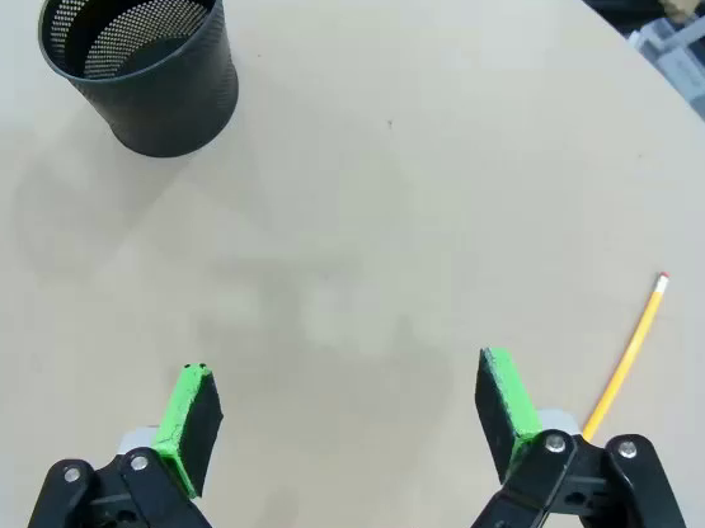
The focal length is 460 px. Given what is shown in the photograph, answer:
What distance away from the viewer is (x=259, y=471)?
23.5 cm

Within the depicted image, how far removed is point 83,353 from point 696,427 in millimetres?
449

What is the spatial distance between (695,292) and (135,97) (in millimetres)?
396

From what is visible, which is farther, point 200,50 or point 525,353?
point 525,353

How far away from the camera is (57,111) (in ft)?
0.755

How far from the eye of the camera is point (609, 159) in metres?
0.289

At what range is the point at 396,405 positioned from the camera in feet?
0.821

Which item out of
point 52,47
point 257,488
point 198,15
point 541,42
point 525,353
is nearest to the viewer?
point 52,47

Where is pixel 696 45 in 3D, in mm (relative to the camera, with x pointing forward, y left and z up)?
(1526, -1603, 1005)

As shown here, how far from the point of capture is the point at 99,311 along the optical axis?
8.95 inches

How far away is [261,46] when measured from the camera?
0.254 meters

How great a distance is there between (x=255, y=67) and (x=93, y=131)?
10.4cm

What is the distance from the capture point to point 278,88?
0.832 feet

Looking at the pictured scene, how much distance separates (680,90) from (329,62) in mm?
1817

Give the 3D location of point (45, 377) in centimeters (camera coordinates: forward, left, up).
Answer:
(21.8, 17.6, -6.6)

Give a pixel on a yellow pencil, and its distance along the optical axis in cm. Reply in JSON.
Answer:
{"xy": [625, 358], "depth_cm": 27.6}

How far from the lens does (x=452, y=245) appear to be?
26.3 centimetres

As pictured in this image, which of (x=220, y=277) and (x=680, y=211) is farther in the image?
(x=680, y=211)
